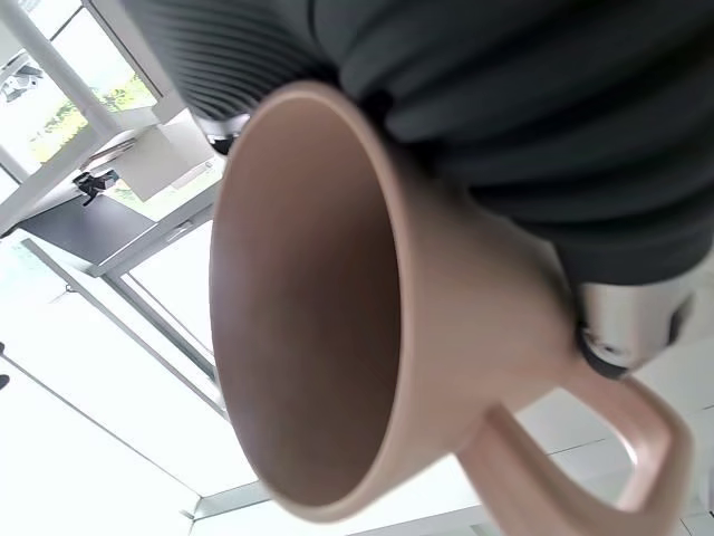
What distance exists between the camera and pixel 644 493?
0.081m

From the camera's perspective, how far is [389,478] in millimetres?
68

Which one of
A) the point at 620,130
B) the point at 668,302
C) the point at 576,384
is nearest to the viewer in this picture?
the point at 620,130

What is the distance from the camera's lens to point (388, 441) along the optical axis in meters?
0.063

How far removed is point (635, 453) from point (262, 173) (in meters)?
0.128

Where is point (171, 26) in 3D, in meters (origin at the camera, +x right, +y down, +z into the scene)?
(-0.036, -0.050, 0.065)

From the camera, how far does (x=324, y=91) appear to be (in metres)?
0.065

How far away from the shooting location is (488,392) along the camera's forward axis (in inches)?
2.92

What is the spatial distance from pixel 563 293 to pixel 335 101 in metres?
0.066

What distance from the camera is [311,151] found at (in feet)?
0.309

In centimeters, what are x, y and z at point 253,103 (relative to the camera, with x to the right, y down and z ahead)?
(-2.6, -4.5, 8.2)

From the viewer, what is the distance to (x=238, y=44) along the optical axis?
0.066m

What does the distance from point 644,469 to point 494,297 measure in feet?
0.216

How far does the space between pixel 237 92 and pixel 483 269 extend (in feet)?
0.223

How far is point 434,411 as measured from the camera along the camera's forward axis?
0.065 metres

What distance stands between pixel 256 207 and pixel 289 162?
0.019 m

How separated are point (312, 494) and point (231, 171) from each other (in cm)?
8.7

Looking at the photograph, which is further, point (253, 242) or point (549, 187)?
point (253, 242)

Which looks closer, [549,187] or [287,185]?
[549,187]

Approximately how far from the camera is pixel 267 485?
0.096 meters

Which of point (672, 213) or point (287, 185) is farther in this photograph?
point (287, 185)

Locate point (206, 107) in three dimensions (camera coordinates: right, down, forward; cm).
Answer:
(-4.0, -4.7, 8.8)

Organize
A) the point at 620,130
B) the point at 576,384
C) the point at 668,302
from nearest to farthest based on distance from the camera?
1. the point at 620,130
2. the point at 668,302
3. the point at 576,384
